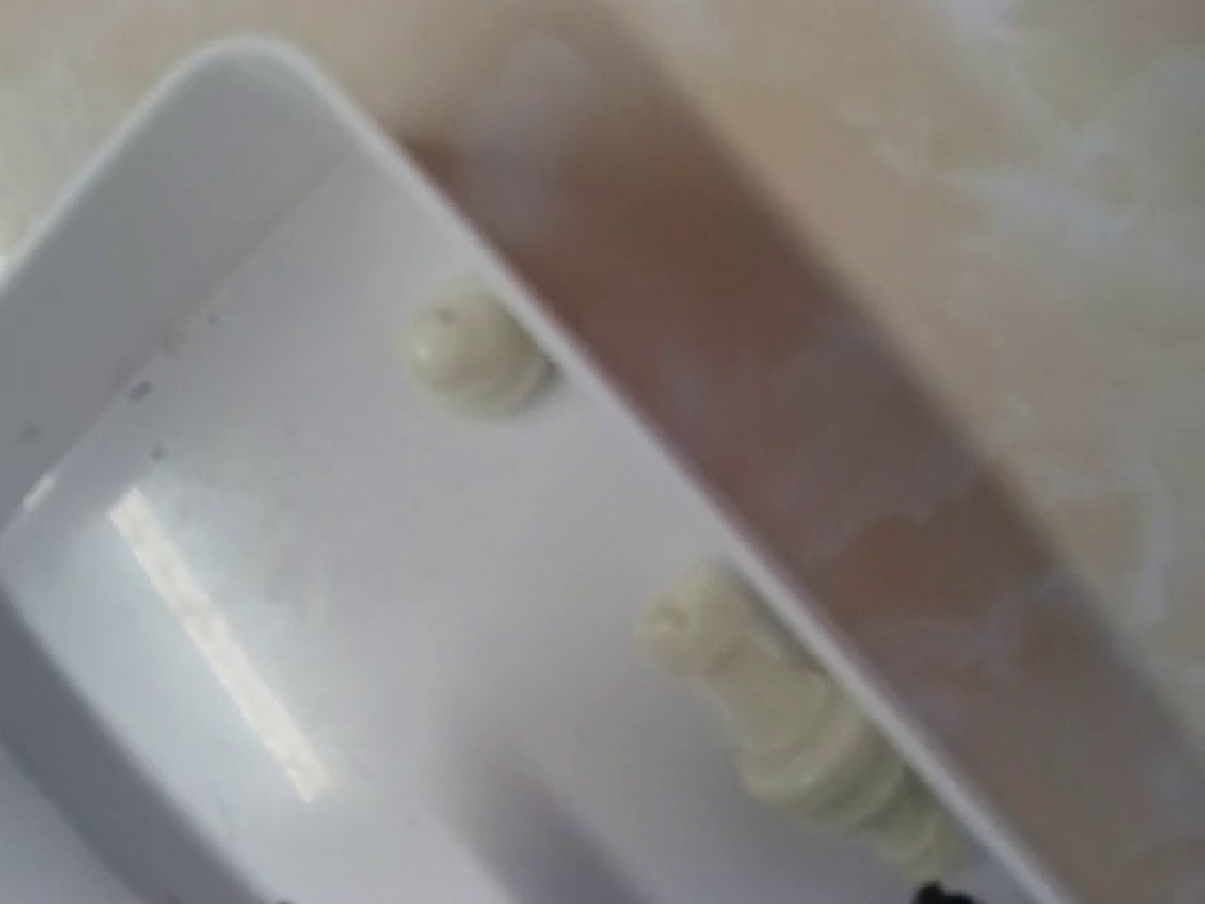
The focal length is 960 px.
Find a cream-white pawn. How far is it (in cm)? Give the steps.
Position in the image: (471, 356)
Edges: (428, 308), (516, 406)
Size in the image = √((516 - 428)² + (406 - 308)²) = 132 px
Actual size ≈ 1.5 cm
Depth = focal length · actual size / size in the image = 960 · 1.5 / 132 = 10.9 cm
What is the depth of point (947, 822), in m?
0.110
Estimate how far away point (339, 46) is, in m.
0.112
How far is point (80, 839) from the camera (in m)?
0.120
